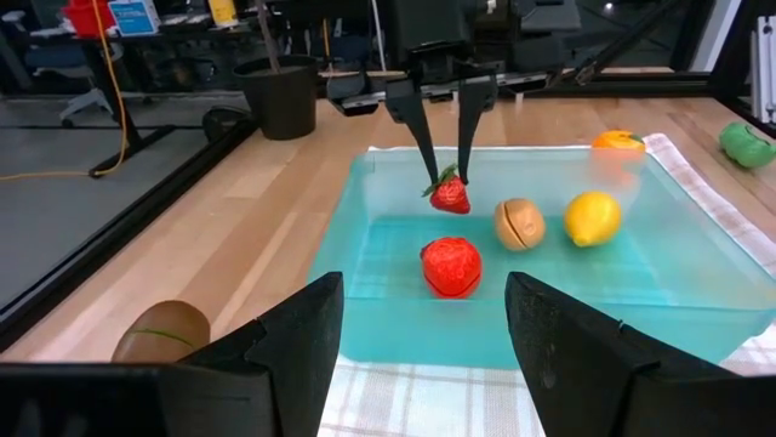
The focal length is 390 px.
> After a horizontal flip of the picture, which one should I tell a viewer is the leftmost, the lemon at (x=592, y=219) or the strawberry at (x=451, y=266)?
The lemon
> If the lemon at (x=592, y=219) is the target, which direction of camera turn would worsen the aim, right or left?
Left
